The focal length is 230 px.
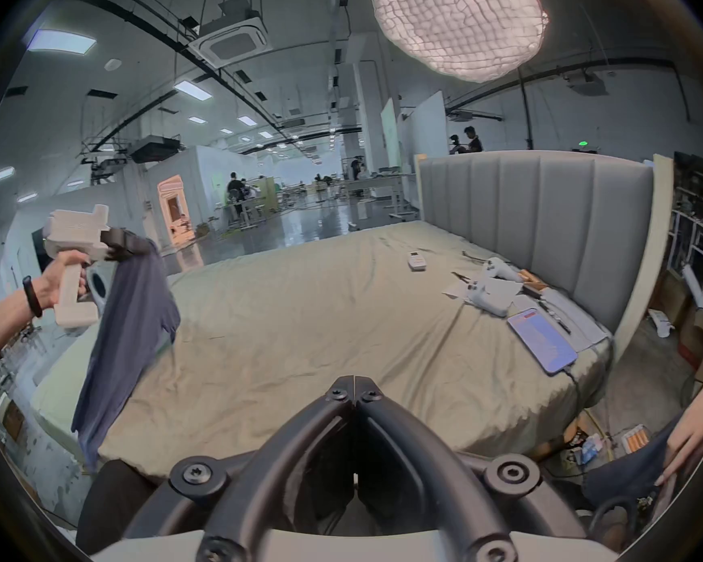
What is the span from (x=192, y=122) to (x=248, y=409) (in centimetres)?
881.8

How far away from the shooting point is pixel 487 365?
0.32 metres

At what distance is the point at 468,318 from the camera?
44.5 cm

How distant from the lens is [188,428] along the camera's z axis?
270 mm

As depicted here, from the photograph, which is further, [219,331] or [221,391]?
[219,331]

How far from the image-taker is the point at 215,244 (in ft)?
15.34

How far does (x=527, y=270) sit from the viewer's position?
54.4 cm

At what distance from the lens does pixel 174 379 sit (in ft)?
1.23

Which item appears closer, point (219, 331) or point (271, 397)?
point (271, 397)

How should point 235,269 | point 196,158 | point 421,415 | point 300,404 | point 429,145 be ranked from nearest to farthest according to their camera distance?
point 421,415 → point 300,404 → point 235,269 → point 429,145 → point 196,158

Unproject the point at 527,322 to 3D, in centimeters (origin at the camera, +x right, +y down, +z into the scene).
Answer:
(36.2, 8.6, 37.4)

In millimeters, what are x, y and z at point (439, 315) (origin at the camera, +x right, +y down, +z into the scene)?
(191, 76, 472)

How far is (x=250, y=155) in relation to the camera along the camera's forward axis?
258.17 inches

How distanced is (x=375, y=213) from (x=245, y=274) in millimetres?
3830

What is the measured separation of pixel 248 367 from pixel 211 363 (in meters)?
0.10

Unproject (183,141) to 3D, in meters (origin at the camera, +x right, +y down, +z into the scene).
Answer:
(-5.697, -4.675, 5.394)

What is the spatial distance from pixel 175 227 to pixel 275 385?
328.73 inches

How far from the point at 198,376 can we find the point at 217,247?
4.74m

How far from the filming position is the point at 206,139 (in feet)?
18.90

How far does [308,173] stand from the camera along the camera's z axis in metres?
6.94

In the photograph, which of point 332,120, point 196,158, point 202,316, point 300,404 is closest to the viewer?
point 300,404

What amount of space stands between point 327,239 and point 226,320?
726 millimetres

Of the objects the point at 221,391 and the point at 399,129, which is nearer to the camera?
the point at 221,391
